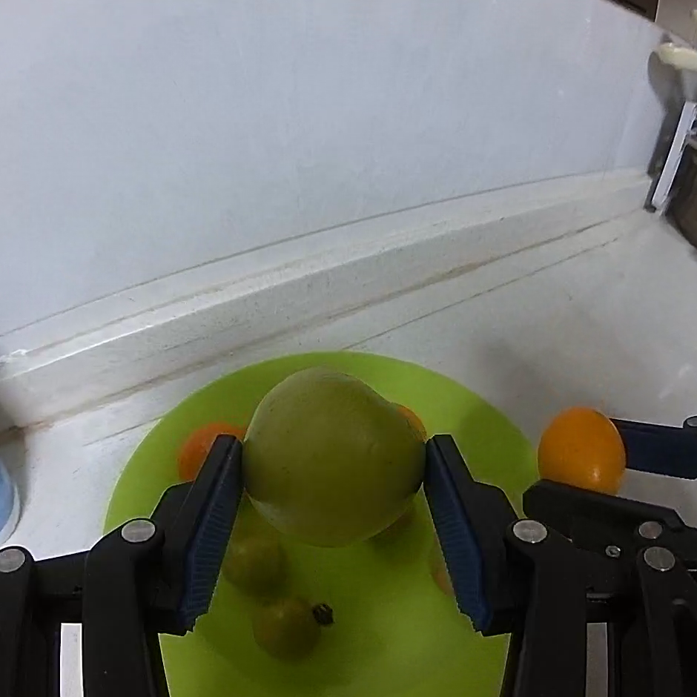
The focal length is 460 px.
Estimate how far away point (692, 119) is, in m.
0.388
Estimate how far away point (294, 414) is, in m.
0.104
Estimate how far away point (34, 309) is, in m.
0.216
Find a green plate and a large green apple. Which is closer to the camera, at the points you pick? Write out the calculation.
Green plate: at (397, 683), depth ≈ 14.7 cm
Large green apple: at (331, 455), depth ≈ 9.8 cm
Depths: 9.8 < 14.7
Answer: large green apple
